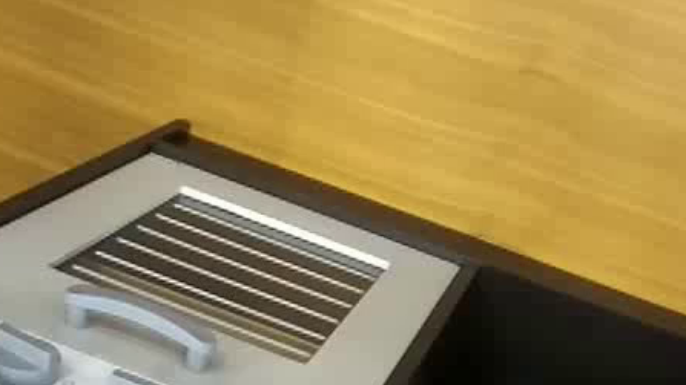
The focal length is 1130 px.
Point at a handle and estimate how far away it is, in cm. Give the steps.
Location: (91, 304)
Edge pixels: (65, 297), (214, 351)
Size in pixels = √((214 − 65)² + (351 − 297)²) = 158 px
True size ≈ 10.1 cm
Distance from the camera = focal length × true size ÷ size in pixels = 1130 × 10.1 ÷ 158 = 72.2 cm
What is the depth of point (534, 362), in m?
0.988
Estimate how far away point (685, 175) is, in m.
0.962
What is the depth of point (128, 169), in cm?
95.1
